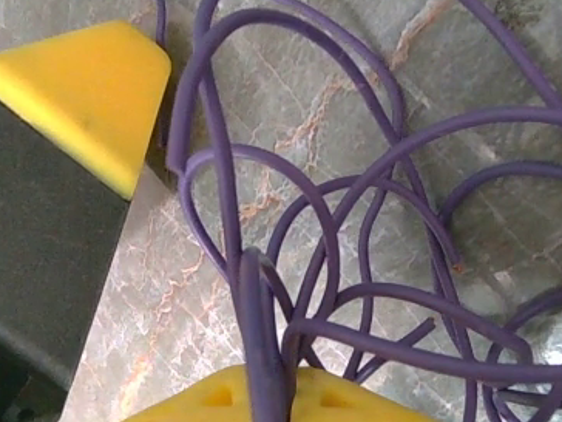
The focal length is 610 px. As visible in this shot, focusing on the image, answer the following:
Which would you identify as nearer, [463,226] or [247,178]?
[463,226]

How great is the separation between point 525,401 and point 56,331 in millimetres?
80

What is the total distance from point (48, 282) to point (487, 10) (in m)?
0.082

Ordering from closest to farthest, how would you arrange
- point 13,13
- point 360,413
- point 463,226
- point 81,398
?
point 360,413 → point 463,226 → point 13,13 → point 81,398

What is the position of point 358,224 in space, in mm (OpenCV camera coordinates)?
(15, 3, 117)

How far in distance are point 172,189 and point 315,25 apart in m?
0.071

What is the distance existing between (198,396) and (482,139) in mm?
56

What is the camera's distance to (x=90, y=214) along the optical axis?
0.350 feet

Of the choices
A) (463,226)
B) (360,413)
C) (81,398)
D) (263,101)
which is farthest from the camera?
(81,398)

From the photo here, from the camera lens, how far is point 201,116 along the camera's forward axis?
0.457 feet

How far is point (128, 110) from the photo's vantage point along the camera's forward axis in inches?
4.57

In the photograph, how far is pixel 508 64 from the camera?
84 mm

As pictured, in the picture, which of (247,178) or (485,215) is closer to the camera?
(485,215)

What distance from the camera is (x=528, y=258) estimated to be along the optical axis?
0.094m

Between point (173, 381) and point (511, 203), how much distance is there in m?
0.146

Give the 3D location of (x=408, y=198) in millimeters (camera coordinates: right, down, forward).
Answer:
(21, -2, 101)

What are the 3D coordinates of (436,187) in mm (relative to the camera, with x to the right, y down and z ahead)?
(26, -4, 101)

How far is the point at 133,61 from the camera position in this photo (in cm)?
12.4

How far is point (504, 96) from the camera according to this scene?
3.41 inches

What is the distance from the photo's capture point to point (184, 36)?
134 millimetres

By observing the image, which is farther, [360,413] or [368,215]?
[368,215]

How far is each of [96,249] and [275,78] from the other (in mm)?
47

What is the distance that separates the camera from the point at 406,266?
0.370ft
